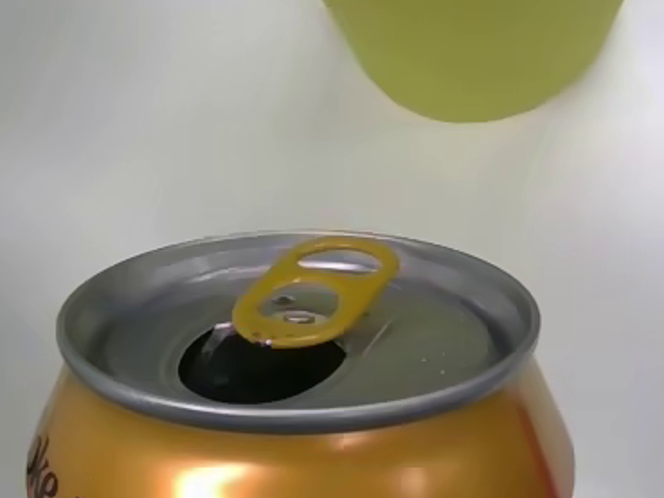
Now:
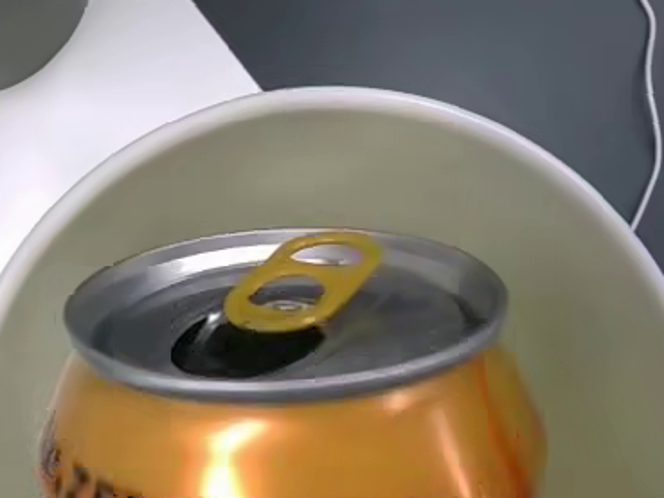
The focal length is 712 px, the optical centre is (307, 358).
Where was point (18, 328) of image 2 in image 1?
out of view
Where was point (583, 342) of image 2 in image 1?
out of view
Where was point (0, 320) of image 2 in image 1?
out of view
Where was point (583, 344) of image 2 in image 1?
out of view
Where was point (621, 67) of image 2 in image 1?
out of view
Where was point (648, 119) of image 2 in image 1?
out of view
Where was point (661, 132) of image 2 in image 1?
out of view
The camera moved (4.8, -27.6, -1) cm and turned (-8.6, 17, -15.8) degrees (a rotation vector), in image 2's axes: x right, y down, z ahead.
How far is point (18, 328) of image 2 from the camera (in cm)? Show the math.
Same point in image 1: out of view, so can't triangulate
Depth by eye ≈ 19.2 cm
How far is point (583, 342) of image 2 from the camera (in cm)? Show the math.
Same point in image 1: out of view, so can't triangulate
Depth by eye ≈ 22.9 cm
